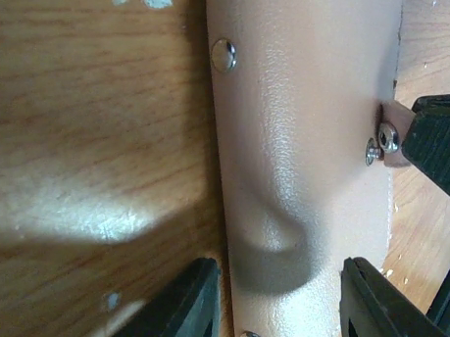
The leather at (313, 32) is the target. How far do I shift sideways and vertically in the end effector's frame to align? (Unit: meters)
0.007 m right / 0.058 m up
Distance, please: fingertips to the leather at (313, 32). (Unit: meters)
0.060 m
